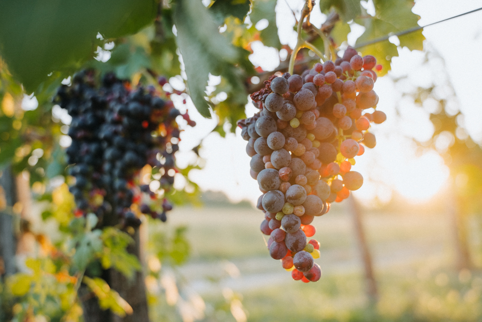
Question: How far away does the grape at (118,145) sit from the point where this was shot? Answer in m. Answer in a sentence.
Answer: Looking through the camera, the grape at (118,145) is about 0.39 m away.

